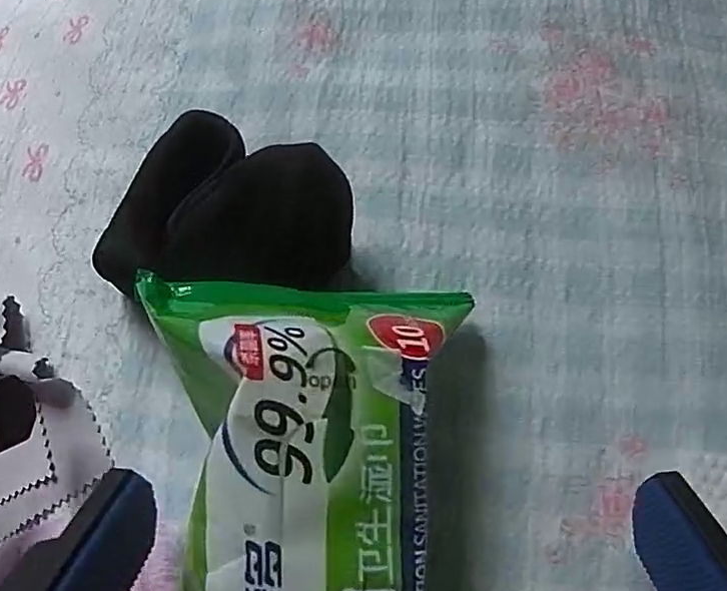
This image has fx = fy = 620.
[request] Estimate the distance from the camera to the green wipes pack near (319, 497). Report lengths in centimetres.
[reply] 11.1 cm
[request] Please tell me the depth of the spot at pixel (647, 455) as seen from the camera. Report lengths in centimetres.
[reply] 14.1 cm
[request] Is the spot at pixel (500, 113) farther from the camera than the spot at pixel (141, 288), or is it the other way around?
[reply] the spot at pixel (500, 113)
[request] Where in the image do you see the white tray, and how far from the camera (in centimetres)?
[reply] not in this picture
